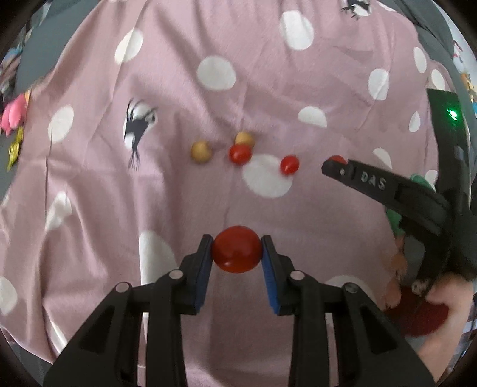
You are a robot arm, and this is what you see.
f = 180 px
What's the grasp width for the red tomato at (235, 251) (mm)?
31 mm

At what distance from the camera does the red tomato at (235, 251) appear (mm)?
105 mm

